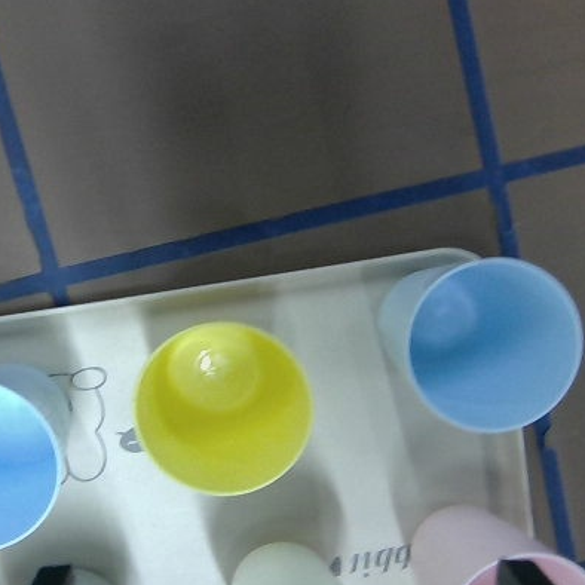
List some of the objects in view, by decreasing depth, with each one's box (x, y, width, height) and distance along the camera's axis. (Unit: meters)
yellow plastic cup: [135, 322, 178, 174], 0.347 m
blue plastic cup: [377, 257, 207, 175], 0.340 m

